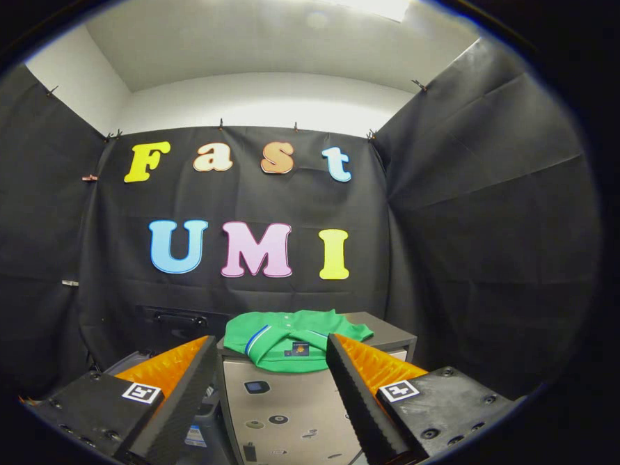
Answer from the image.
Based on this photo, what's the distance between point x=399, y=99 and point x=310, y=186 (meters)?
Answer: 1.746 m
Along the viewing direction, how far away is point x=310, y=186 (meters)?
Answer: 1.281 m
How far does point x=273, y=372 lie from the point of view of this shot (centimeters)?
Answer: 34.5 cm
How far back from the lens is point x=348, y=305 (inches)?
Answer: 43.9 in
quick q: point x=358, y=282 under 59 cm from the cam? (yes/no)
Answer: no
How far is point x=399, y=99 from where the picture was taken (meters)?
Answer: 1.878 m
